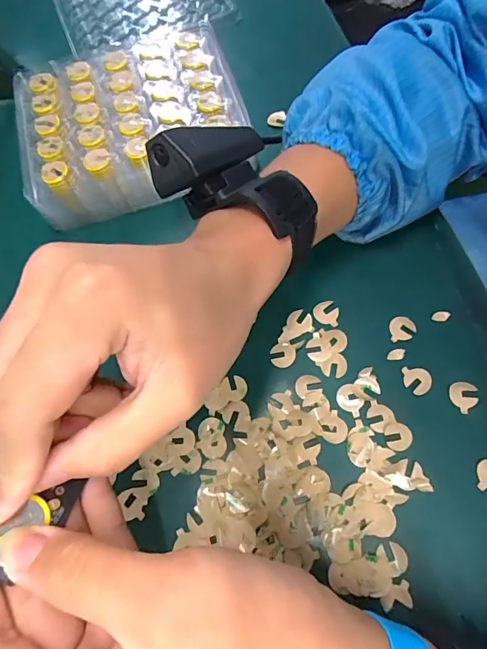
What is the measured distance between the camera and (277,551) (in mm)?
254

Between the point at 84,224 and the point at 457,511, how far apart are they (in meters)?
0.331

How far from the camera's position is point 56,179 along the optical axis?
0.315 m

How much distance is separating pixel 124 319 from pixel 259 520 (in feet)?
0.552

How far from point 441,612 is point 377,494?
0.066 meters

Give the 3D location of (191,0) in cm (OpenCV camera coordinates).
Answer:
(-5.3, -34.2, 44.9)

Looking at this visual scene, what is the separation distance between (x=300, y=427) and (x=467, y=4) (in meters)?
0.284

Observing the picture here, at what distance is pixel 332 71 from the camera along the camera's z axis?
0.921 feet

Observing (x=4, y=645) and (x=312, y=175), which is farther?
(x=312, y=175)

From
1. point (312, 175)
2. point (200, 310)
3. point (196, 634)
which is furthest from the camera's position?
point (312, 175)

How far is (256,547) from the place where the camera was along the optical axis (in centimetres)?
25.7

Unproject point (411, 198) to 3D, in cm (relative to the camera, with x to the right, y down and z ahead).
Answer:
(11.1, -8.3, 27.8)

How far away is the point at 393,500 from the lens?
0.257 m

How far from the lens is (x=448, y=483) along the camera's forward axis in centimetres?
25.9

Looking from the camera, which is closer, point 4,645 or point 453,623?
point 4,645

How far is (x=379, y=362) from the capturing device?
289 mm

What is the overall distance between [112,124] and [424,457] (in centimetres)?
32.1

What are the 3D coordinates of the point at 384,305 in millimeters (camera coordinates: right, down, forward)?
(101, -14, 303)

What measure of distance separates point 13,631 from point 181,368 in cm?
10.3

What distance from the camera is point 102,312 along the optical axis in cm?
14.7

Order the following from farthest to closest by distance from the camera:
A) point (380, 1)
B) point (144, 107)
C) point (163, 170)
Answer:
point (380, 1)
point (144, 107)
point (163, 170)

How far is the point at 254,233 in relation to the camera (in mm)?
216

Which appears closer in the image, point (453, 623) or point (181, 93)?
point (453, 623)
